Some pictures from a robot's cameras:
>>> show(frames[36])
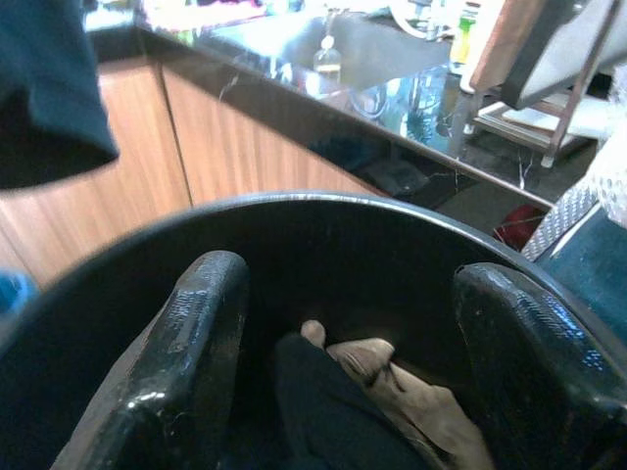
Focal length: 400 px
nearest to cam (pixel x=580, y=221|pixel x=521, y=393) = pixel x=521, y=393
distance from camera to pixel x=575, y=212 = 350 mm
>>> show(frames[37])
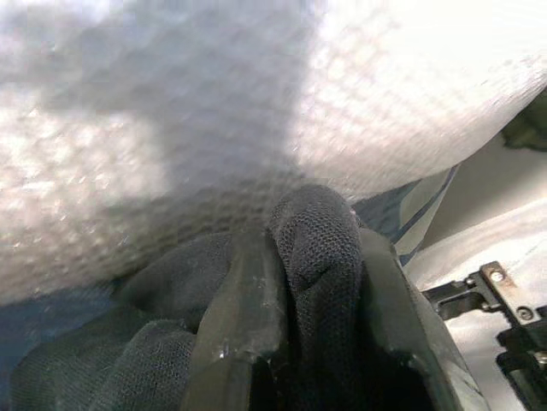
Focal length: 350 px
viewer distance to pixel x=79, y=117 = 82 mm
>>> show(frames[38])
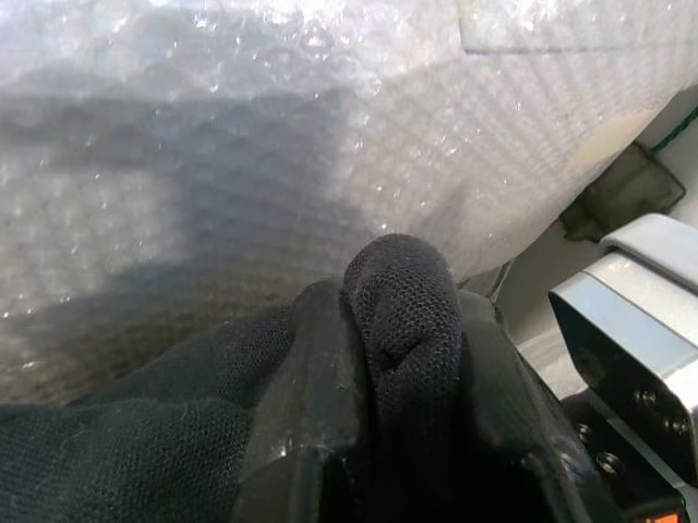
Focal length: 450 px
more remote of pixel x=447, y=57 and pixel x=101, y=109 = pixel x=447, y=57
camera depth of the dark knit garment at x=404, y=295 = 69 mm
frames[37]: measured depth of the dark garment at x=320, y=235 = 66 mm
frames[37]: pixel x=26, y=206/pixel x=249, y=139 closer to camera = pixel x=26, y=206
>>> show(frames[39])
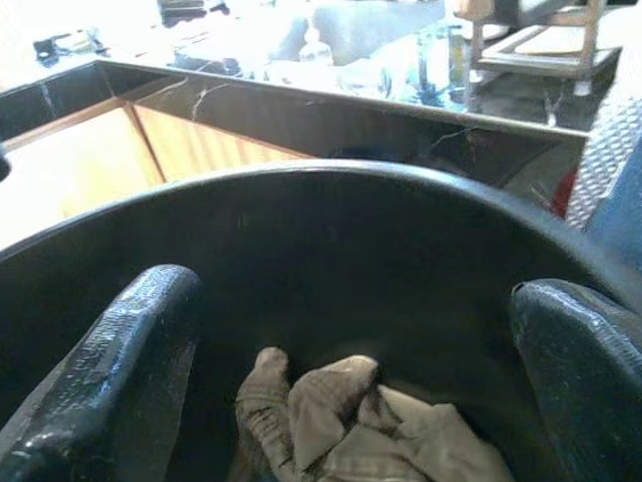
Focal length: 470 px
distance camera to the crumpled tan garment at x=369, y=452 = 263 mm
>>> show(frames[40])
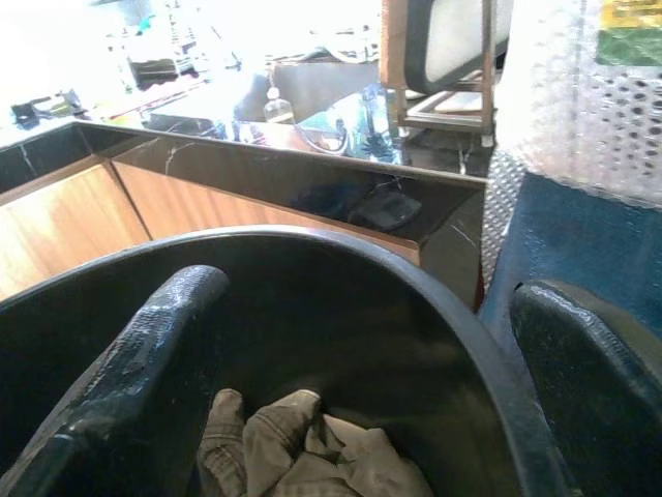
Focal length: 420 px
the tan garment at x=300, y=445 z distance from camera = 292 mm
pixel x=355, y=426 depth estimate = 291 mm
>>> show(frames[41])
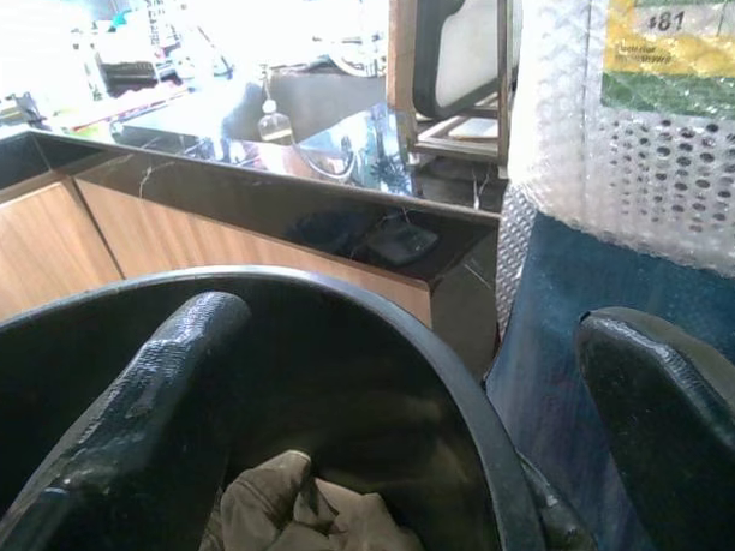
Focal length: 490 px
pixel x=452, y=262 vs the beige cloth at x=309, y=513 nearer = the beige cloth at x=309, y=513
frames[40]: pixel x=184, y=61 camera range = 1303 mm
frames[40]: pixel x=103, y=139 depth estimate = 1083 mm
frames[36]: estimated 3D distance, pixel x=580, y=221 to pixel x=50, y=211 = 1401 mm
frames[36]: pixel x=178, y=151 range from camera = 1367 mm
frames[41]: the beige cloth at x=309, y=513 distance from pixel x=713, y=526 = 276 mm
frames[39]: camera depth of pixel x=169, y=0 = 1381 mm
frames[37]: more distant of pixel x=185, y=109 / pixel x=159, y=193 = pixel x=159, y=193
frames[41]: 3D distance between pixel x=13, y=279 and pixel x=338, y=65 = 919 mm
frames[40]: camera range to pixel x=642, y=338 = 68 mm
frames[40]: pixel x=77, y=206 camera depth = 1191 mm
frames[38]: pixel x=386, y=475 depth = 68 mm
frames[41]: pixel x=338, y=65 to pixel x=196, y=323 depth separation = 1011 mm
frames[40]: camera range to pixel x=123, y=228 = 1306 mm
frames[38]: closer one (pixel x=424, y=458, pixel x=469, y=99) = pixel x=424, y=458
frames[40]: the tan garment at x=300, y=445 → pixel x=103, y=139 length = 1066 mm
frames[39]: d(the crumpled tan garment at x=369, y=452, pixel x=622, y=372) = 223 mm
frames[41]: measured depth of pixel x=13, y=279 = 1164 mm
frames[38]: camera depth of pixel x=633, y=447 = 114 mm
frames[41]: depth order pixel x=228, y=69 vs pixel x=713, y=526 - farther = pixel x=228, y=69
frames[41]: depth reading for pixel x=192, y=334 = 77 mm
